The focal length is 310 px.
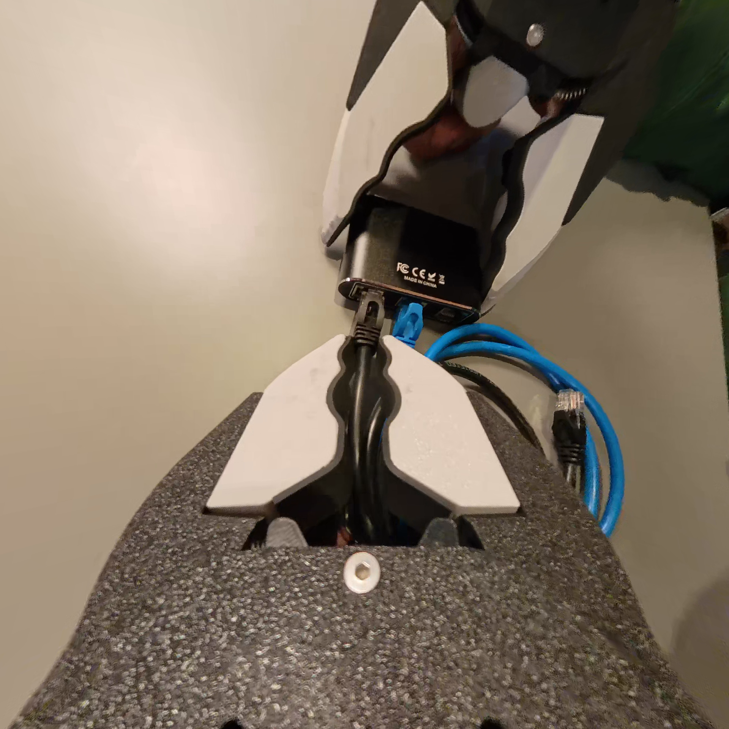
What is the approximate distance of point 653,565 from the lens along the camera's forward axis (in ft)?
0.557

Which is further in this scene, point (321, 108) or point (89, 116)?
point (321, 108)

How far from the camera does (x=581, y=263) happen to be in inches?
8.48

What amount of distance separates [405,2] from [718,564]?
32.2cm

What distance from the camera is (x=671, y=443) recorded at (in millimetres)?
195

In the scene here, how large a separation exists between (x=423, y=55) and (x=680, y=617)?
0.982 ft

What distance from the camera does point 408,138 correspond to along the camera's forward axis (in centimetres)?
13.7

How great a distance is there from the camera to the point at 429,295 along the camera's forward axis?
0.151 metres

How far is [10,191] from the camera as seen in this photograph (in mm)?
134

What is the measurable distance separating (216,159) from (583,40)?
16.7 cm

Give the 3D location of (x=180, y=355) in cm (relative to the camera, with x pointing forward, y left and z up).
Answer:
(13.6, 8.2, 0.4)

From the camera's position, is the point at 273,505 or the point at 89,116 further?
the point at 89,116

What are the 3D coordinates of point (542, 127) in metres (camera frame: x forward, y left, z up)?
(0.129, -0.075, 0.100)

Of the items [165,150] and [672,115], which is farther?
[672,115]

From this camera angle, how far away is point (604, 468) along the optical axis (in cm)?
17.8

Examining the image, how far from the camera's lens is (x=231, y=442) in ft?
0.254

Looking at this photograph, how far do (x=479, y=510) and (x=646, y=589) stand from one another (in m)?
0.188

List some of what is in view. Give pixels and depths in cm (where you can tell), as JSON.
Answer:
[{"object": "black cord", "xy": [359, 414]}, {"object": "plug", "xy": [410, 319], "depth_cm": 15.0}, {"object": "blue cord", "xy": [613, 460]}]
